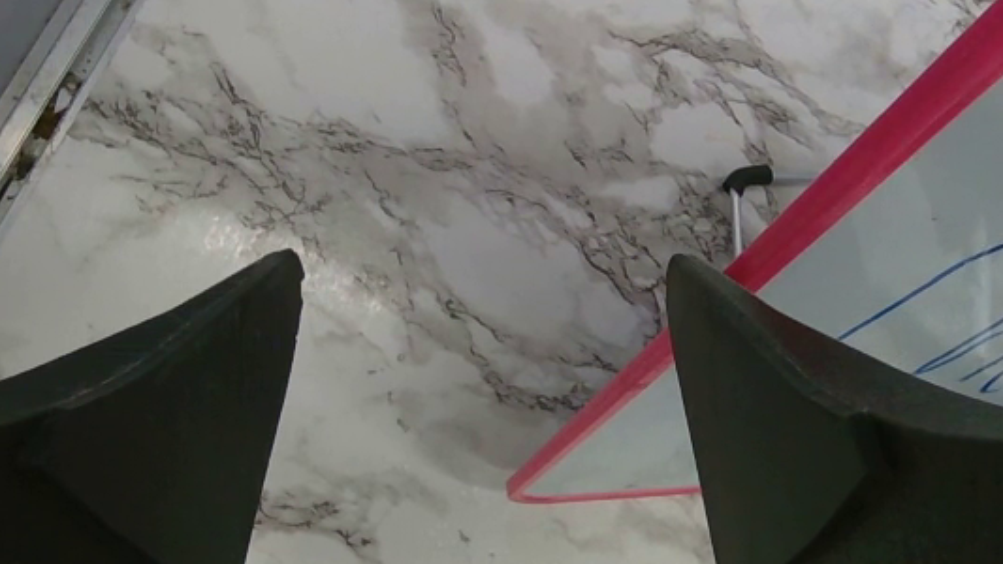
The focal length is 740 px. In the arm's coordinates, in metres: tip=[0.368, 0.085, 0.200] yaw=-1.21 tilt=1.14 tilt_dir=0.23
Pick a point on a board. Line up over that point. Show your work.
Board: at (947, 249)
Where the gripper would land: (382, 320)
Error right in the picture ~ 0.081 m
Error up in the picture ~ 0.003 m
Picture right, in the arm's axes = (cos(yaw), sin(yaw)) = (cos(-1.21), sin(-1.21)) = (0.353, -0.936)
Picture up, in the arm's axes = (-sin(yaw), cos(yaw)) = (0.936, 0.353)
Move = error right * picture right + error up * picture up = 0.081 * (0.353, -0.936) + 0.003 * (0.936, 0.353) = (0.031, -0.075) m
Target = tip + move = (0.368, 0.085) + (0.031, -0.075) = (0.399, 0.010) m
Distance to move = sqrt(0.031**2 + (-0.075)**2) = 0.081 m
Already lined up (within 0.02 m)? 0.081 >= 0.02, so no
